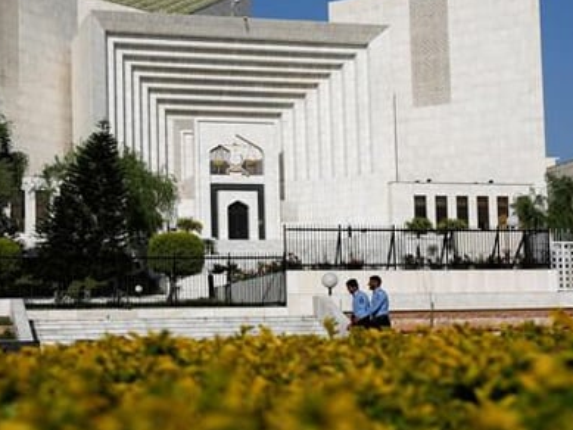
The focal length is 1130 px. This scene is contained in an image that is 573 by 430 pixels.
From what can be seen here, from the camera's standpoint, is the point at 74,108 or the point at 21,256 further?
the point at 74,108

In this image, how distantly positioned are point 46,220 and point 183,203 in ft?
58.6

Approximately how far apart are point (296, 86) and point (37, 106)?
12271 millimetres

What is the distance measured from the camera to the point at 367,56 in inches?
2090

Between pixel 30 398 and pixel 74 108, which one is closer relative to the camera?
pixel 30 398

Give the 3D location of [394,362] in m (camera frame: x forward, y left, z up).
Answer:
(5.15, -0.49, -0.67)

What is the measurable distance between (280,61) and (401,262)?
27374 mm

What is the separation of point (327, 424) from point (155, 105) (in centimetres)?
5047

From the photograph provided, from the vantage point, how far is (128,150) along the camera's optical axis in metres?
45.0

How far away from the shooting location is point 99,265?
29.1 meters

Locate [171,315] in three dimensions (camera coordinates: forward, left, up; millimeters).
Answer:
(23253, 2352, -2065)

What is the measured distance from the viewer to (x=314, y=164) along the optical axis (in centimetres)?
5454

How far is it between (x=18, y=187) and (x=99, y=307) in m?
15.9

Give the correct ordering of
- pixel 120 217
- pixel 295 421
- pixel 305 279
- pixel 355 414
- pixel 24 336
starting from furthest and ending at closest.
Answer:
pixel 120 217 → pixel 305 279 → pixel 24 336 → pixel 355 414 → pixel 295 421

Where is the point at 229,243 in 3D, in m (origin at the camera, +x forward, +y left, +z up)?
(47.75, 2.42, -1.21)

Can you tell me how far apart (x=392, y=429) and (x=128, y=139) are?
4749 centimetres

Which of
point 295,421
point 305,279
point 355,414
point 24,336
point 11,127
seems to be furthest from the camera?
point 11,127

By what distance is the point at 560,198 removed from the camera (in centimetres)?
4995

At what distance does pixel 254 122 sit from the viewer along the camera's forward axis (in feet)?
182

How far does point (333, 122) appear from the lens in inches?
2127

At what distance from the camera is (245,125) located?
180 feet

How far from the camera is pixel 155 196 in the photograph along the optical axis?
41.2 m

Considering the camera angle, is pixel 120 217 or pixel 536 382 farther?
pixel 120 217
